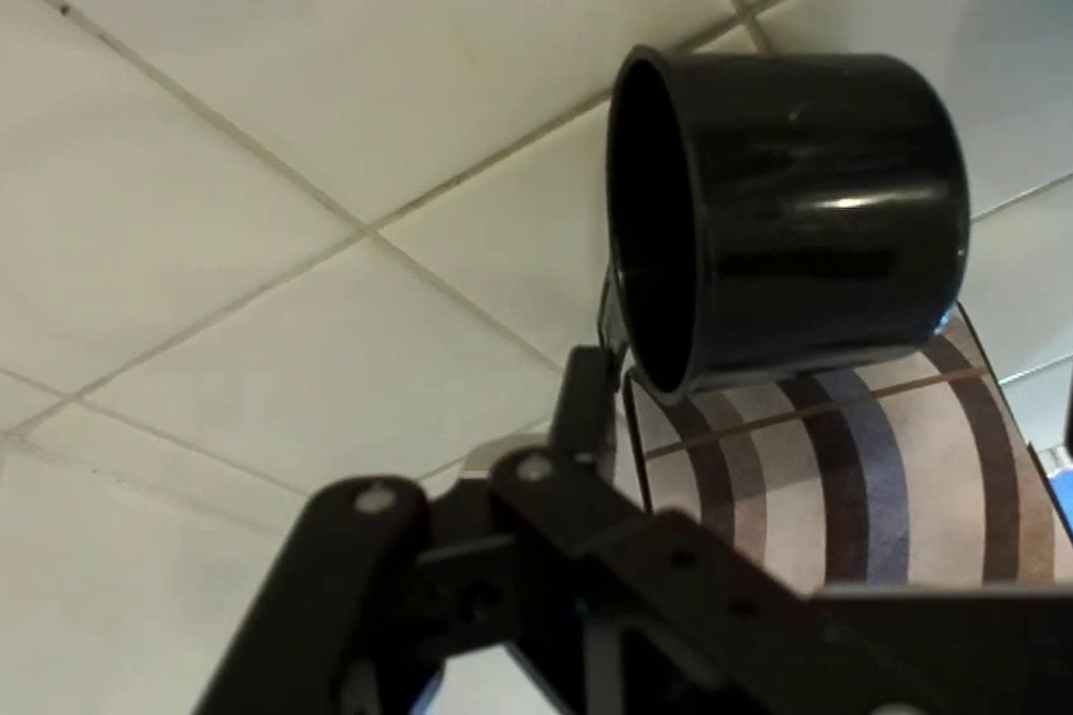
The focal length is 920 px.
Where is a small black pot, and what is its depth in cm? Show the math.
Location: (805, 212)
Endpoints: (788, 56), (788, 374)
Size in the image = 374 − 56 = 318 px
Actual size ≈ 6.5 cm
Distance from the camera = focal length × actual size / size in the image = 920 × 6.5 / 318 = 18.8 cm
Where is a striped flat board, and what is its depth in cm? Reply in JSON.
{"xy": [855, 465], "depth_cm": 27.4}
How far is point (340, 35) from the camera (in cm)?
19.8
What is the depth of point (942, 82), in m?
0.24
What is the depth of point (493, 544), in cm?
11.2
